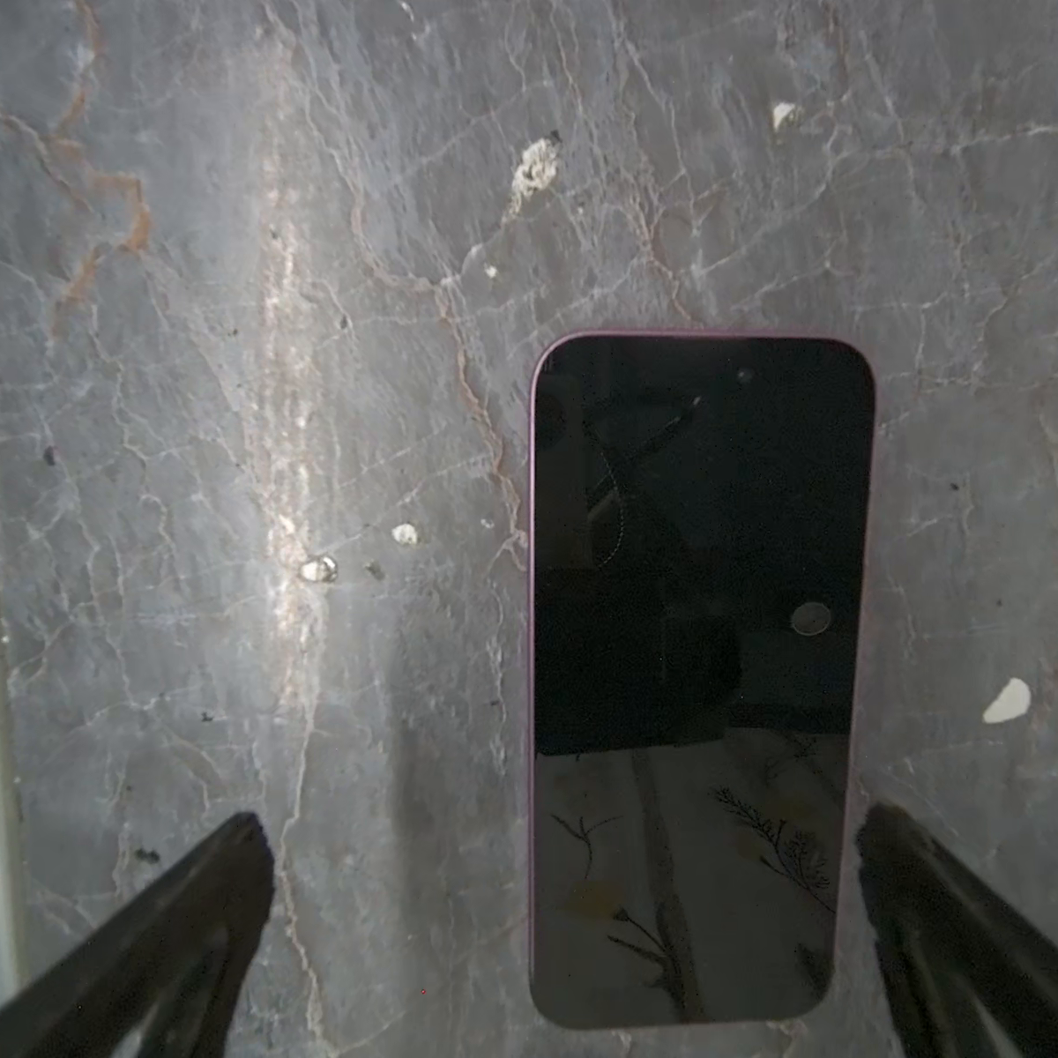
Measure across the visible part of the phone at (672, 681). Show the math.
Real size ≈ 7.3 cm
Endpoints: (531, 680), (853, 683)
Size in the image = √((853 - 531)² + (683 - 680)²) = 322 px
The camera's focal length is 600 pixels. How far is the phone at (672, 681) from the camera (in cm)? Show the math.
Distance from the camera = focal length × real size / size in the image = 600 × 7.3 / 322 = 13.6 cm
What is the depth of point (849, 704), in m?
0.138
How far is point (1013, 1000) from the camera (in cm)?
6.5
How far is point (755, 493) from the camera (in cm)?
13.0
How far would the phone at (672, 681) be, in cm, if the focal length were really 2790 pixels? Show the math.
Distance from the camera = focal length × real size / size in the image = 2790 × 7.3 / 322 = 63.3 cm
